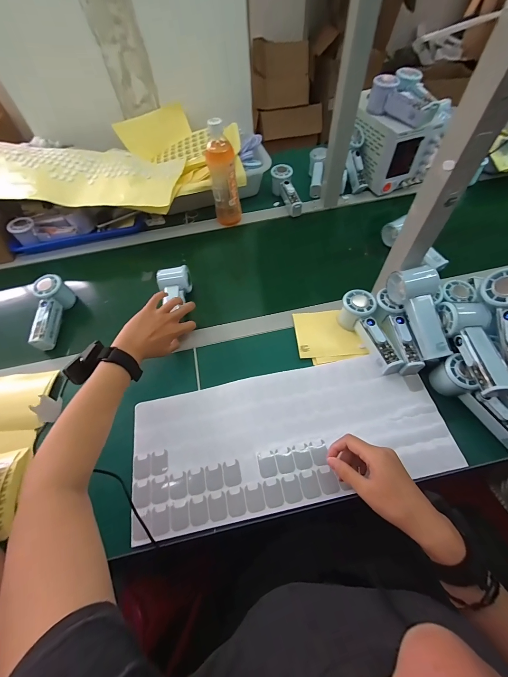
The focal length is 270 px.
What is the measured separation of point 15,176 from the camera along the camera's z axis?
63.0cm

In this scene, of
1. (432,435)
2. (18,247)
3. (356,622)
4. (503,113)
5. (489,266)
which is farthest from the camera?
(489,266)

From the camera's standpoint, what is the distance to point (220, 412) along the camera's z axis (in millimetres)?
443

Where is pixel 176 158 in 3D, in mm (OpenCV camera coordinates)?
(-209, -484, 732)

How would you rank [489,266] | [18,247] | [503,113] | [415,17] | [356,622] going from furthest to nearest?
[415,17], [489,266], [18,247], [503,113], [356,622]

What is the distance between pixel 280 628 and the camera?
0.245m

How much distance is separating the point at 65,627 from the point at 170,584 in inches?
20.32

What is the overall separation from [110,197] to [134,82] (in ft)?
1.107

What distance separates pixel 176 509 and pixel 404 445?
346 millimetres

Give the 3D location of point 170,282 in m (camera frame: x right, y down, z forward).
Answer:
(-0.170, -0.114, 0.554)

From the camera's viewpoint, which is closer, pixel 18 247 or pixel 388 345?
pixel 388 345

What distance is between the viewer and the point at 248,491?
383mm

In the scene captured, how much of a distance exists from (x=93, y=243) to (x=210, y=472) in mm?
641

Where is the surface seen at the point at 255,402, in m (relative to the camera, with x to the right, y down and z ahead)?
(0.002, 0.104, 0.444)

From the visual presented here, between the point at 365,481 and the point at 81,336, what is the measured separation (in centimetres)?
62.1

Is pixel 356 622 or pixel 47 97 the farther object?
pixel 47 97

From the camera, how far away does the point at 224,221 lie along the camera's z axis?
69.2cm

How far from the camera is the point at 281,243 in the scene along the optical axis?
95.3 centimetres

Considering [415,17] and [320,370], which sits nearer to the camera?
[320,370]

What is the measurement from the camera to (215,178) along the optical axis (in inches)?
24.02

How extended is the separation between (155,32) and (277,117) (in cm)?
156.8

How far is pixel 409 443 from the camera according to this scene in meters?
0.411

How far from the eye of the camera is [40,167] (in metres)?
0.659
